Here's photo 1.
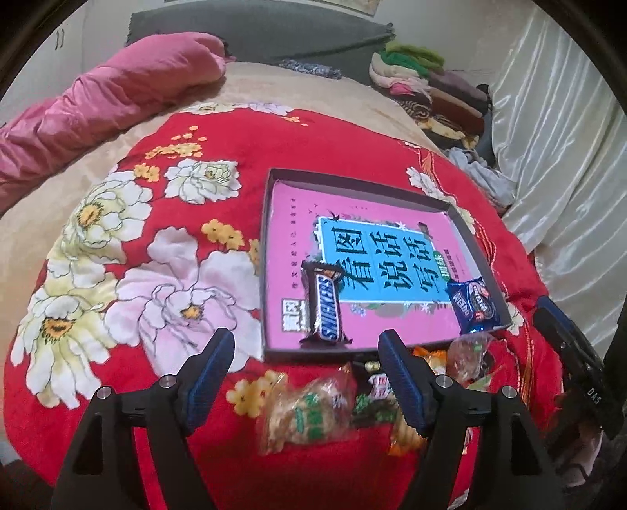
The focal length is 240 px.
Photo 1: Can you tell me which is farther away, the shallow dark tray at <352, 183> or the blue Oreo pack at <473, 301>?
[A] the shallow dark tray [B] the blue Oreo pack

[A] the shallow dark tray

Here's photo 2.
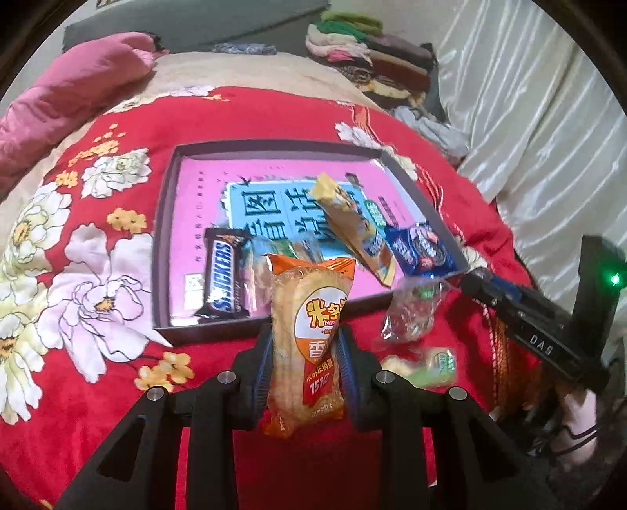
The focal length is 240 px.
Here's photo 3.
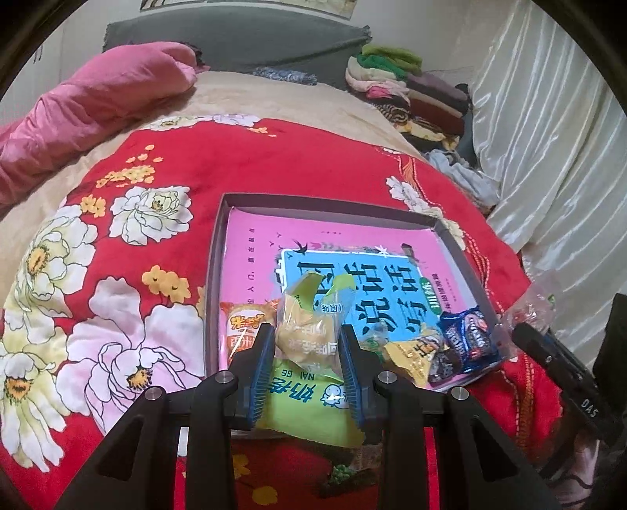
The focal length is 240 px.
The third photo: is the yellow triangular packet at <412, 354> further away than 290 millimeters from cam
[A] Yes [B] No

[B] No

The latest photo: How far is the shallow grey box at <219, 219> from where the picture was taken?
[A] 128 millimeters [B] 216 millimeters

[B] 216 millimeters

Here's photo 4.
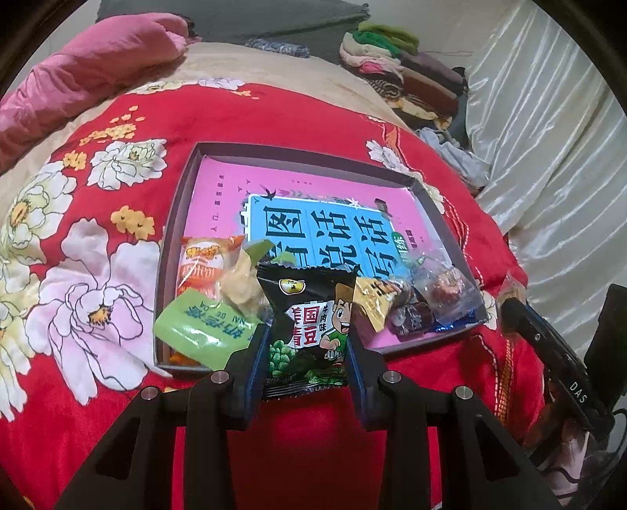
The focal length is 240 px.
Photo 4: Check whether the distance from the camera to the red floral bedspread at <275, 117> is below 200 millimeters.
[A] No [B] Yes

[A] No

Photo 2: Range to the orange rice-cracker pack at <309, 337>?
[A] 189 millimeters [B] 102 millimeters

[B] 102 millimeters

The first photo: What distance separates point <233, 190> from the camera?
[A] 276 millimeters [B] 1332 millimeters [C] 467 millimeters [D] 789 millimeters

[A] 276 millimeters

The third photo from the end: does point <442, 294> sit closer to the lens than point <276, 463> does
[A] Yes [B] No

[B] No

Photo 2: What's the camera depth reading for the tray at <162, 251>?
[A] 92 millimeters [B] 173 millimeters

[B] 173 millimeters

